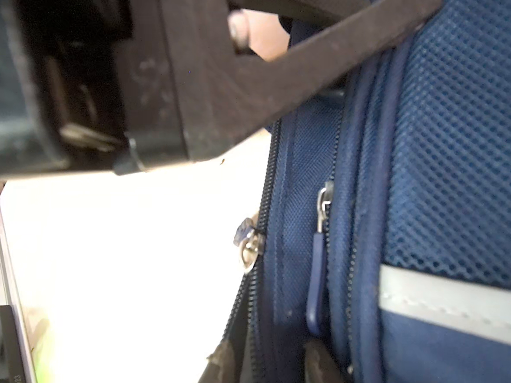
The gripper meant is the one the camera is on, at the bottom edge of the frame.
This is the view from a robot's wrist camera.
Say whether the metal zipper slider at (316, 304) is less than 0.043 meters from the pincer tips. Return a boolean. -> true
